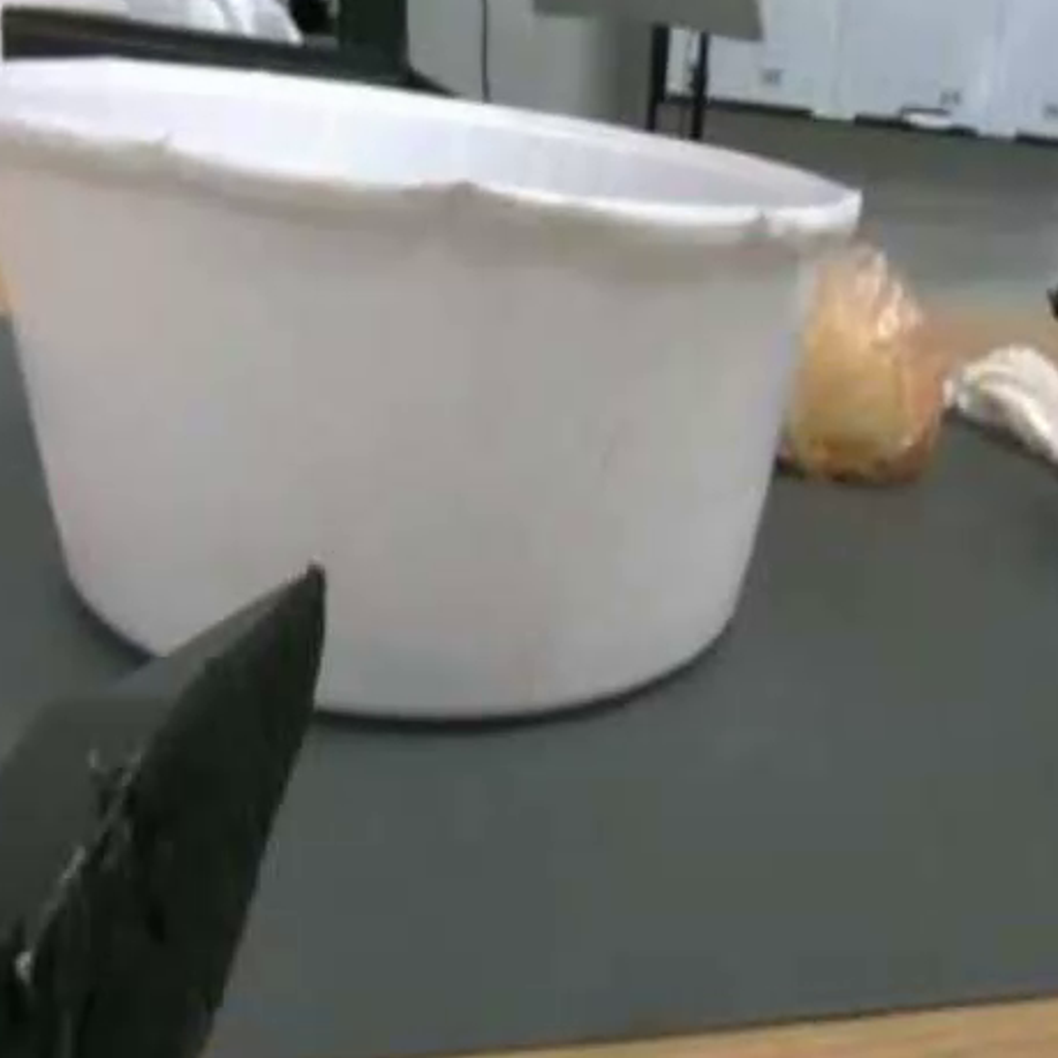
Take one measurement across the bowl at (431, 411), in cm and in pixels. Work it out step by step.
True size ≈ 17.7 cm
Opposite edges: (17, 346), (771, 465)
Size in pixels = √((771 − 17)² + (465 − 346)²) = 763 px
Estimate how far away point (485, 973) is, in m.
0.208
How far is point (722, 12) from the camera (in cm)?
175.7
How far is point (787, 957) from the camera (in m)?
0.219
